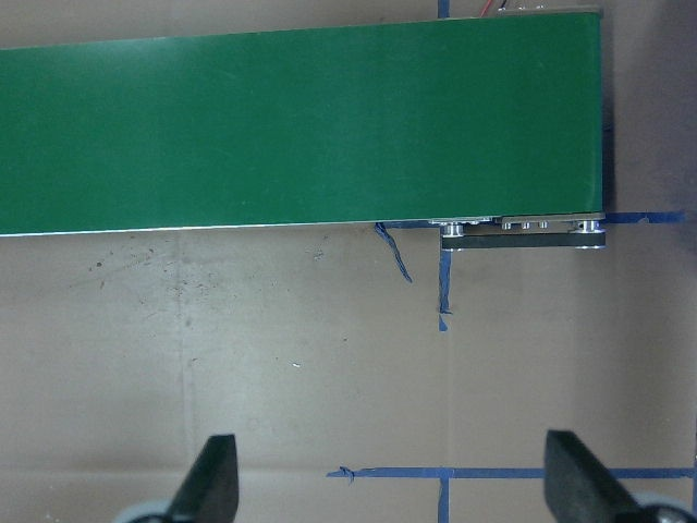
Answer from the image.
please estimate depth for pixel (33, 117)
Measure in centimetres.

40.7 cm

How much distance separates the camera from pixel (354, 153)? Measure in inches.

15.6 in

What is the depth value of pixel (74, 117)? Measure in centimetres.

40.5 cm

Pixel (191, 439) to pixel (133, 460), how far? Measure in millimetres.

63 mm

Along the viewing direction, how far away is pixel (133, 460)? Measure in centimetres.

50.1 cm

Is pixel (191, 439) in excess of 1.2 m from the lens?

no

